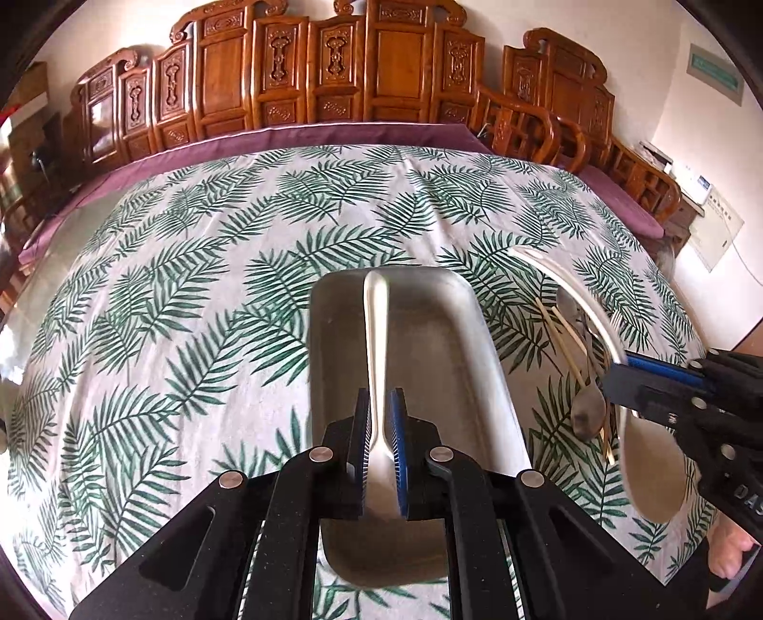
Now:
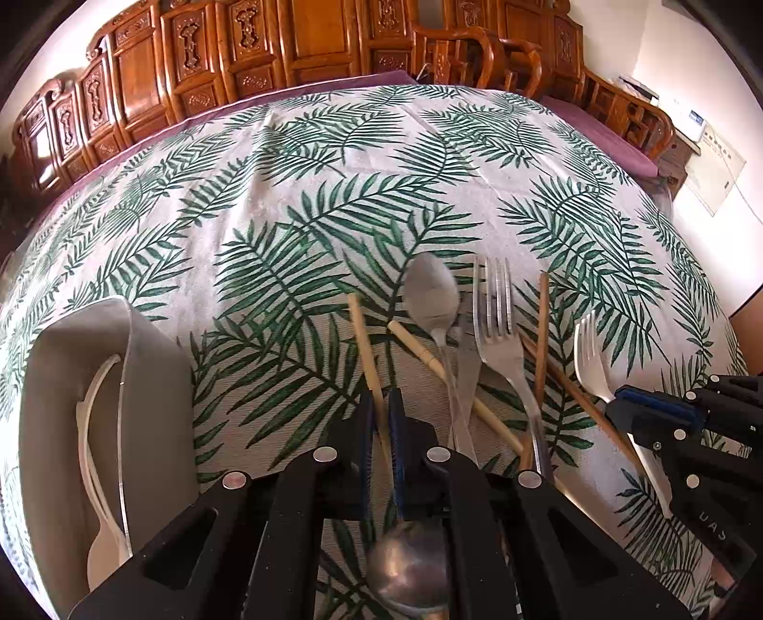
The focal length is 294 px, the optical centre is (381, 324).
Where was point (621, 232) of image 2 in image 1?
[633, 283]
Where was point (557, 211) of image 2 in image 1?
[600, 269]
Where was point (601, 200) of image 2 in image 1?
[622, 263]
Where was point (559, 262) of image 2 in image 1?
[602, 296]
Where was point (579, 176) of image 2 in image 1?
[609, 245]
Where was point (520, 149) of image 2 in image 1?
[577, 225]
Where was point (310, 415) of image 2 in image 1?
[521, 349]
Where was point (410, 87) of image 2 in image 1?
[499, 159]
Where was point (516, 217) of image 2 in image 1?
[581, 270]
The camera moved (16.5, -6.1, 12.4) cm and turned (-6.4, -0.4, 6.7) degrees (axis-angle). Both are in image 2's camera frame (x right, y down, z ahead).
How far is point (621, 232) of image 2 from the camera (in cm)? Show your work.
Match in image 1: (633, 283)
Lens distortion: too large to triangulate
Depth ≈ 19.9 cm
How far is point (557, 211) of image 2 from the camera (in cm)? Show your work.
Match in image 1: (600, 269)
Lens distortion: too large to triangulate
Depth ≈ 20.4 cm
